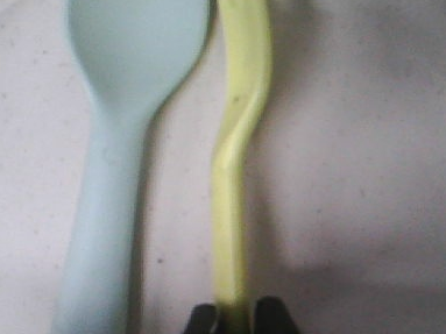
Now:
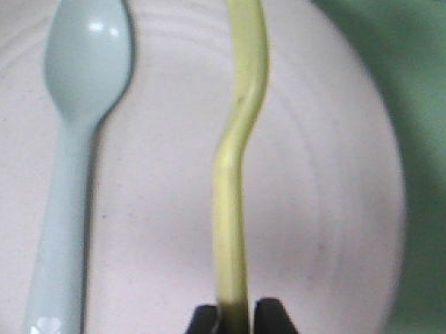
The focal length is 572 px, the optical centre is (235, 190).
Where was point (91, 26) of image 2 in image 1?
out of view
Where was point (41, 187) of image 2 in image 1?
[58, 206]
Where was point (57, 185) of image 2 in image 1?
[85, 207]
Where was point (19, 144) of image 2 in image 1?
[25, 136]
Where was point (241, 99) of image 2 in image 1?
moved
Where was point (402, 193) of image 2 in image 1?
out of view
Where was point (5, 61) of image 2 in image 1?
[5, 0]
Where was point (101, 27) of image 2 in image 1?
out of view
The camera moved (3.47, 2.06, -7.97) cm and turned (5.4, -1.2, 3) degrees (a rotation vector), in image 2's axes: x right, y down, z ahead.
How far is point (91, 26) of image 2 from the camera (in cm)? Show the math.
Match in image 1: out of view, so can't triangulate
Depth ≈ 21.4 cm
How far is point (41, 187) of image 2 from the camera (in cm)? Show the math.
Match in image 1: (58, 206)
Lens distortion: small
With the camera's turn undone = (58, 206) rotated by (-5.4, 1.2, -3) degrees = (72, 269)
Shift in y = 269 - 187 = 82 px
Pixels from centre = 269 - 190 = 79 px
Depth = (focal length × move down - pixels from centre × move ahead) / shift = (572 × 2.06 - 79 × (-7.97)) / 82 = (1178.32 - (-629.63)) / 82 = 1807.95 / 82 = 22.0 cm
